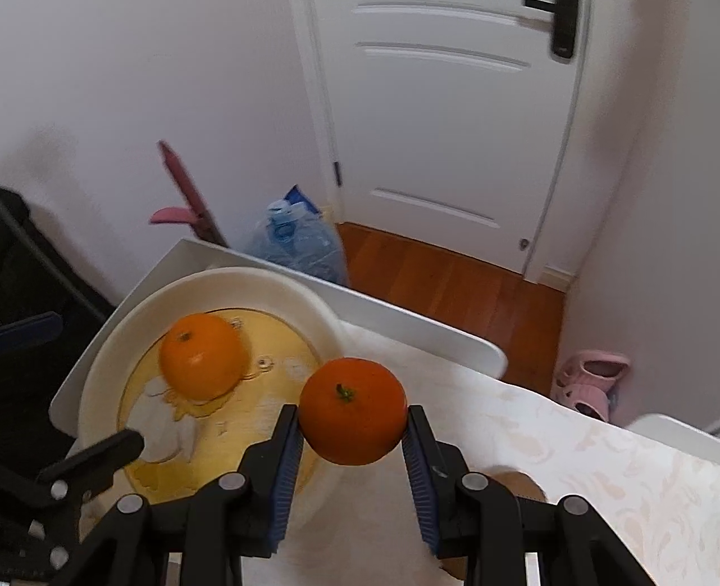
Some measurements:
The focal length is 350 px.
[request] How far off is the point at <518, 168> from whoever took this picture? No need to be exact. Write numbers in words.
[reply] nine hundred one millimetres
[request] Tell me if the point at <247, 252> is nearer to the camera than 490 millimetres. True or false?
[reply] false
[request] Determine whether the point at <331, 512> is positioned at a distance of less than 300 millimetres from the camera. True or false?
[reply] true
